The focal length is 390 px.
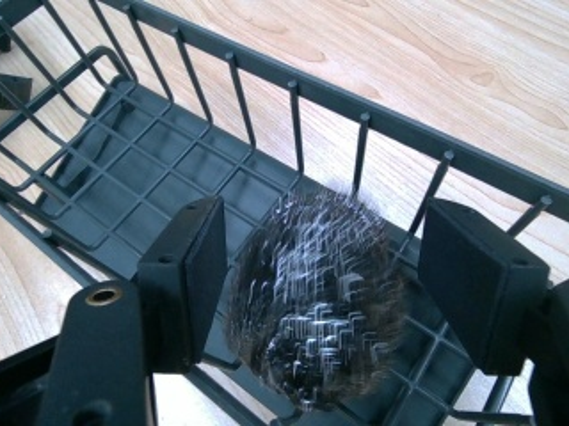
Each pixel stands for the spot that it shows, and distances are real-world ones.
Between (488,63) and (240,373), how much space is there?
24.2cm

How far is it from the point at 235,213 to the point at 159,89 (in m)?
0.138

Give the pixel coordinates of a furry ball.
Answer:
(317, 302)

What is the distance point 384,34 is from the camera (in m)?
0.271

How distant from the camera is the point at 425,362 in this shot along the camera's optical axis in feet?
0.478

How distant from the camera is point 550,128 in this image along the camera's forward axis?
8.73 inches

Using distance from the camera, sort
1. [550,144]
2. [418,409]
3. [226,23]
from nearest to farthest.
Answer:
[418,409]
[550,144]
[226,23]

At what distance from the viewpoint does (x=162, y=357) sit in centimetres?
7.8

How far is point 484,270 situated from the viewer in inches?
3.01

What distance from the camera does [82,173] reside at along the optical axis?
0.209 meters

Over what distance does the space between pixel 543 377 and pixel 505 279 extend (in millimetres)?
18

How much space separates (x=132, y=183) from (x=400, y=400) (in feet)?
0.523

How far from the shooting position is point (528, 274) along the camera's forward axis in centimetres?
7.0

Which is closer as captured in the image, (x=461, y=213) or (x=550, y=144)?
(x=461, y=213)

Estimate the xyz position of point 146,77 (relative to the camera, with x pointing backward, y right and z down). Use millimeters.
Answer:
(-279, -99, -98)

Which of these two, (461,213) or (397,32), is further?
(397,32)

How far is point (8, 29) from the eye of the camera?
16.1 centimetres

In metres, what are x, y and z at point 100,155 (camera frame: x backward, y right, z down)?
(-0.208, -0.099, -0.031)
